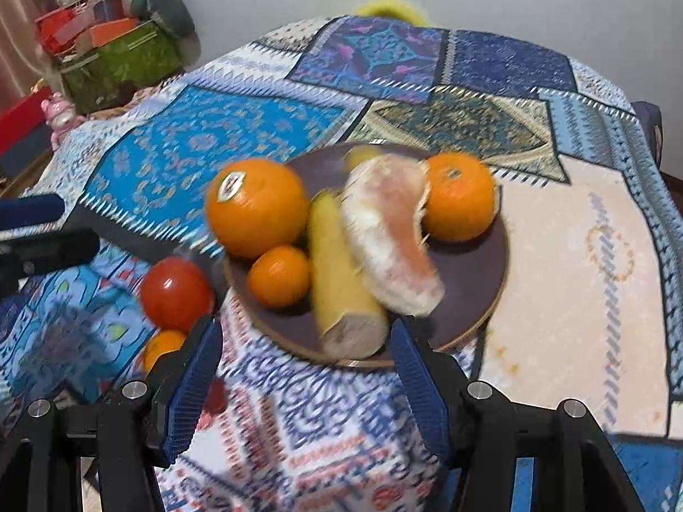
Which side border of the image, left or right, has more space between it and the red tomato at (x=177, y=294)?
Right.
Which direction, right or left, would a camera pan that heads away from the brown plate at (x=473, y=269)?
Left.
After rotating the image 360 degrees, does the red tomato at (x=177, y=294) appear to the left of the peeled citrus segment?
Yes.
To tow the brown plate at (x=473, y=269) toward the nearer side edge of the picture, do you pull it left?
No.
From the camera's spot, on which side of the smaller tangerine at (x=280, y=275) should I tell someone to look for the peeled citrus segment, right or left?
Right.
